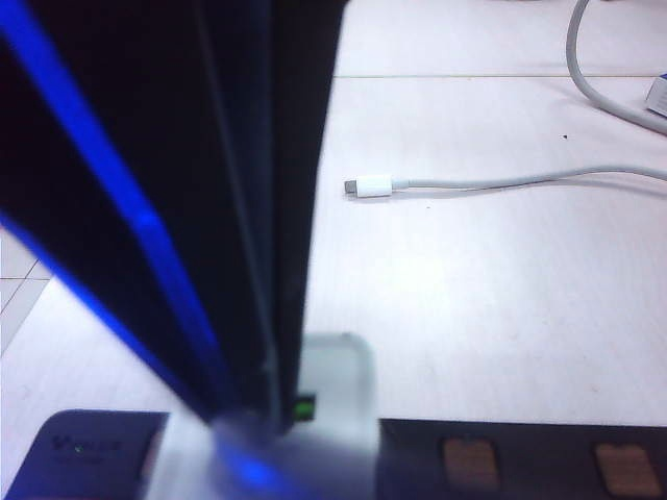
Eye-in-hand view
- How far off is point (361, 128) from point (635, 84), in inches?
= 8.4
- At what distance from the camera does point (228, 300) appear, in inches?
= 2.4
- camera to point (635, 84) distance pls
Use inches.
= 14.1
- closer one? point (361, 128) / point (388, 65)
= point (361, 128)
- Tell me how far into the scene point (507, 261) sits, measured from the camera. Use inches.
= 9.1
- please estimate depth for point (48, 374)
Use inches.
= 7.7
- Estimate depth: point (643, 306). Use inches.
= 8.2
